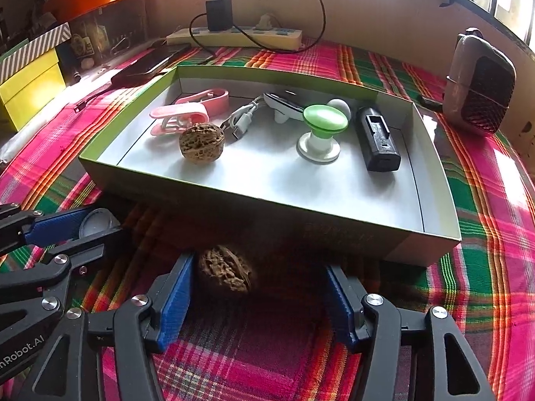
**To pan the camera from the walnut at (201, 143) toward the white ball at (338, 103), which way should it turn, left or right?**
right

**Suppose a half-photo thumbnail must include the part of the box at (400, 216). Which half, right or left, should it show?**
right

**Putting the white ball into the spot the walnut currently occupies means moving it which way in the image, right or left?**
left

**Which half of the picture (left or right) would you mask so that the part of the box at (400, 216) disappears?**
right

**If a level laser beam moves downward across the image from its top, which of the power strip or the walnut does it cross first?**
the power strip

